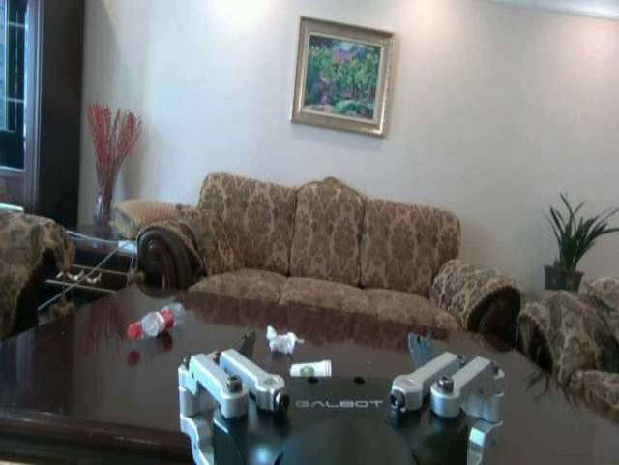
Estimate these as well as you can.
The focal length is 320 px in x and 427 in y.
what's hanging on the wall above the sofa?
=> a framed painting
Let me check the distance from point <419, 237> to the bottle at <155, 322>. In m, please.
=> approx. 2.04 metres
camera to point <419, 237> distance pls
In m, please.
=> approx. 2.49 metres
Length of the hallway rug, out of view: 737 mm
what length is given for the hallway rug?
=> The hallway rug is given as 737 mm long.
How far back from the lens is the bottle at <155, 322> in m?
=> approx. 0.96 metres
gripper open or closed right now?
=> open
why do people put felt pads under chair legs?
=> They keep the legs from scratching the floor and cut down on noise.
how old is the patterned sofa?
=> can't tell from the photo
